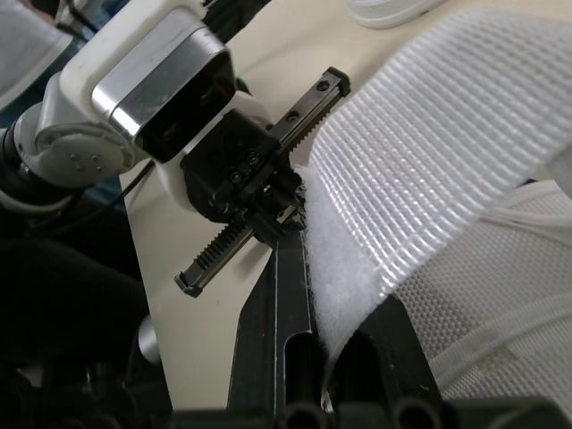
Prompt: I'm trying to figure out how much farther back the surface at column 181, row 180 is than the webbing strap near column 428, row 152. Any idea? (Unit: cm)
Response: 10.6 cm

Prompt: What's the front-to-back distance from the surface at column 537, row 325 to the surface at column 403, row 24, relative to the camera? (Unit: cm)
Response: 14.8 cm

Prompt: The surface at column 173, row 24 or the surface at column 247, row 307, farther from camera?
Response: the surface at column 173, row 24

Prompt: What's the camera depth reading for the surface at column 132, row 125? (Unit: cm)
Response: 9.2 cm

Prompt: how far is it the webbing strap near column 428, row 152 to the surface at column 247, row 307
(Unit: cm)
Response: 4.3 cm

Prompt: So how far is the surface at column 537, row 325 from the surface at column 225, row 201? (Unit: cm)
Response: 11.0 cm

